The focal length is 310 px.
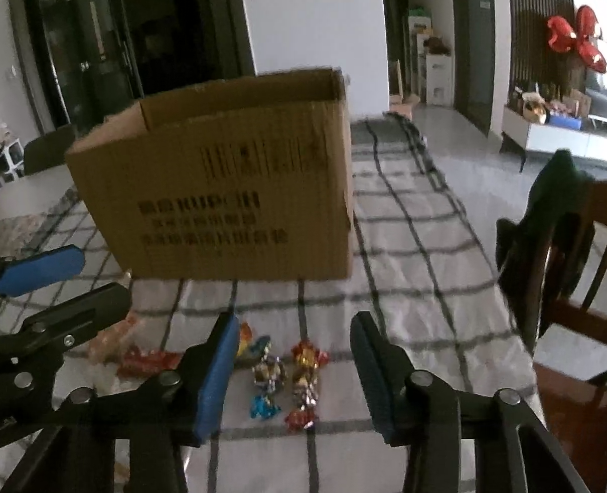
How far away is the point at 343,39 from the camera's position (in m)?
1.10

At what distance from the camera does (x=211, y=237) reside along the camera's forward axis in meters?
0.24

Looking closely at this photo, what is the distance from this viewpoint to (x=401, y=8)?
9.806 feet

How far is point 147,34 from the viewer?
3.950 feet

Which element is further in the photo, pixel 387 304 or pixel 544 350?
pixel 544 350

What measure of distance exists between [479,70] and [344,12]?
6.718 feet

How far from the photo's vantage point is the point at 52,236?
38.6 cm

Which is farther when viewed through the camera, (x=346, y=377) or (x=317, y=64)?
(x=317, y=64)

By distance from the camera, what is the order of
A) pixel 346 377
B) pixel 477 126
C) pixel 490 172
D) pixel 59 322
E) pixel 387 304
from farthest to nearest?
pixel 477 126 → pixel 490 172 → pixel 387 304 → pixel 346 377 → pixel 59 322

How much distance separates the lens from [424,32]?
111.22 inches

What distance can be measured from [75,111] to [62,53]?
41.4 cm

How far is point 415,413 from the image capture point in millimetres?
68

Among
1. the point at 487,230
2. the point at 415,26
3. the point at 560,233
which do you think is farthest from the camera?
the point at 415,26

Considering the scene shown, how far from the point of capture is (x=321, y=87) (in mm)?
281

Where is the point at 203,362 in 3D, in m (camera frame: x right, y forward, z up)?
(-0.030, 0.085, -0.035)

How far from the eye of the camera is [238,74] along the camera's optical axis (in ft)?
4.31

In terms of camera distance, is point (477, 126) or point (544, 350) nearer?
point (544, 350)

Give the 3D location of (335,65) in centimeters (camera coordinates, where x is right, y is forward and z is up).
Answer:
(14.6, 118.2, 78.5)

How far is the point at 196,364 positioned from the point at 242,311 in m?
0.17

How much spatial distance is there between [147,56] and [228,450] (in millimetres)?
1796

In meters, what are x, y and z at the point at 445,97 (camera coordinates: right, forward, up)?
(1.596, 2.891, 1.642)

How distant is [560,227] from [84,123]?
2252 mm

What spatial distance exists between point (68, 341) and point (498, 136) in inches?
107.09
